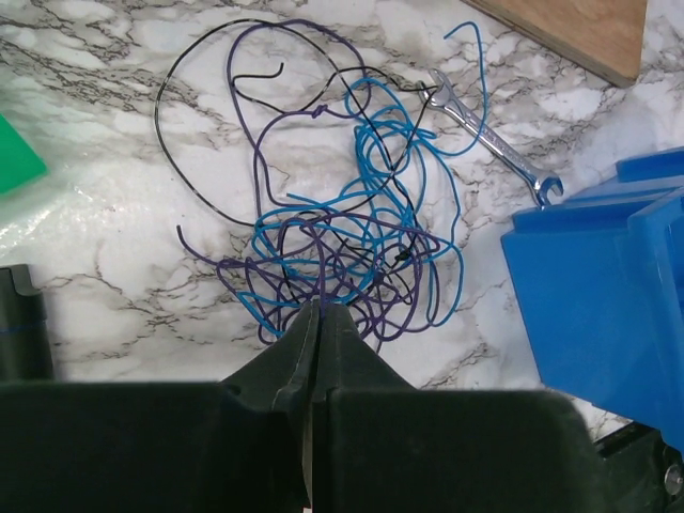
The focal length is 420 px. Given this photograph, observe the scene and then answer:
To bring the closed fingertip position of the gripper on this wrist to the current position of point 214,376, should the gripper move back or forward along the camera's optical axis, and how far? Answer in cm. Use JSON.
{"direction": "forward", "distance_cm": 7.6}

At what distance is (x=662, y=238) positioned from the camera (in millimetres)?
206

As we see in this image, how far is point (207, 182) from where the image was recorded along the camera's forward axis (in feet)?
0.73

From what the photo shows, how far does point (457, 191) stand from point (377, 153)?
6.7 centimetres

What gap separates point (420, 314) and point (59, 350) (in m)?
0.20

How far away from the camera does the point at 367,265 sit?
261 millimetres

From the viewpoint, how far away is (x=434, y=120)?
283 mm

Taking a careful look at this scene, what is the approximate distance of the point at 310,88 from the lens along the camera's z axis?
0.803 ft

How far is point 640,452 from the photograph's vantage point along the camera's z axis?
1.276 ft

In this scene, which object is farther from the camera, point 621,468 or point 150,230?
point 621,468

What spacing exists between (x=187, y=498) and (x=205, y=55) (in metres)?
0.24

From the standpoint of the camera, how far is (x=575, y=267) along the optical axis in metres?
0.26

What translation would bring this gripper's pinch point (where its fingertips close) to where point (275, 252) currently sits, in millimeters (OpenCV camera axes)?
(-33, -24, 88)

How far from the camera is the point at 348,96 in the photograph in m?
0.26

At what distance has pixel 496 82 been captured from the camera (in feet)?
1.00

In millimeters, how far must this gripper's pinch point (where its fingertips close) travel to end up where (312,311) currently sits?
18

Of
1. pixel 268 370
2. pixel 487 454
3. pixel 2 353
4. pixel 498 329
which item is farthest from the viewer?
pixel 498 329

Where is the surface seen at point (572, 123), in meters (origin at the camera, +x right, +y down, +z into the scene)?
(0.187, -0.114, 0.341)

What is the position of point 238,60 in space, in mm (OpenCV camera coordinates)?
(-58, -110, 227)

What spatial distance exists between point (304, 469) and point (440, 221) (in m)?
0.24

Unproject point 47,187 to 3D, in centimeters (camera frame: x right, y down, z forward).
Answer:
(-13.8, -3.4, 19.2)

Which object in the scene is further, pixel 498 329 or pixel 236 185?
pixel 498 329

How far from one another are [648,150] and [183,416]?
47.5 cm

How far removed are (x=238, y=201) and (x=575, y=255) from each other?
0.20m

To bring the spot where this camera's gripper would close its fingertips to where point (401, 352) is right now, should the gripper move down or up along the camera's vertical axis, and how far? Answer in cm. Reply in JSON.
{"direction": "down", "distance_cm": 4.1}

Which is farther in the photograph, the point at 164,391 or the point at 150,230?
the point at 150,230

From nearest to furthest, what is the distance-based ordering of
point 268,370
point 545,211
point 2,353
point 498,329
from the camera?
point 268,370 → point 2,353 → point 545,211 → point 498,329
